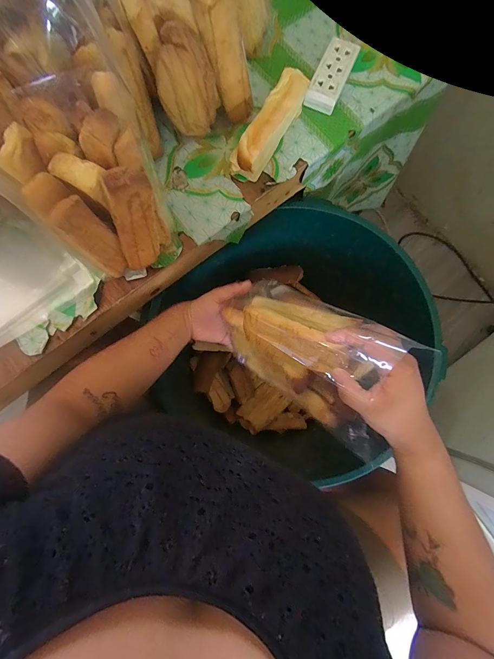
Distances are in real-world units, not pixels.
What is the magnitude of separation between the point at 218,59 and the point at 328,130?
17.1 cm

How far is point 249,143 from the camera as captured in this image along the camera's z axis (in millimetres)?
379

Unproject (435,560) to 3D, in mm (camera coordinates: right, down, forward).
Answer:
(164, 201, 271)

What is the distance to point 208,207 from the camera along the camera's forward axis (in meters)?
0.413

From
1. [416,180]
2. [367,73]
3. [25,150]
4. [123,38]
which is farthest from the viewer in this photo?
[416,180]

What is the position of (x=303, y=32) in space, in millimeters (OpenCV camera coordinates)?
(84, -443, 465)

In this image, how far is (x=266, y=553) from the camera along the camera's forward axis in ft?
0.623

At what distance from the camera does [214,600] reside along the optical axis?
0.163m

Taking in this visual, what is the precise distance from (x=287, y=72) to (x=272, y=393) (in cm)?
57.1

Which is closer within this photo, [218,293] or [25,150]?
[25,150]

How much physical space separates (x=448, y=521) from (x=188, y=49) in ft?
1.662

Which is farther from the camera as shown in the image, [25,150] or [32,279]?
[32,279]

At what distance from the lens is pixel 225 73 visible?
1.194ft

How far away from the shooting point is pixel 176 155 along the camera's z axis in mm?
424

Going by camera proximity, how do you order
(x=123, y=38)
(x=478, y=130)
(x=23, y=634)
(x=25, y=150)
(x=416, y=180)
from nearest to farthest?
(x=23, y=634), (x=25, y=150), (x=123, y=38), (x=478, y=130), (x=416, y=180)

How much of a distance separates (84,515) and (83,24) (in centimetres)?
40.7

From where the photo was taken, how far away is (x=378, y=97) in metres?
0.442

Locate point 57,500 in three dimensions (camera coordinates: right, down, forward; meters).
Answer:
(-0.107, 0.096, 0.175)

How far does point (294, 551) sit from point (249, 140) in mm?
415

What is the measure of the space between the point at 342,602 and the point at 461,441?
21.19 inches

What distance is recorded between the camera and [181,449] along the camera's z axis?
235 mm

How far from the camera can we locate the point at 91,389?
336 mm

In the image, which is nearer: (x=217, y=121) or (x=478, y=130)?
(x=217, y=121)
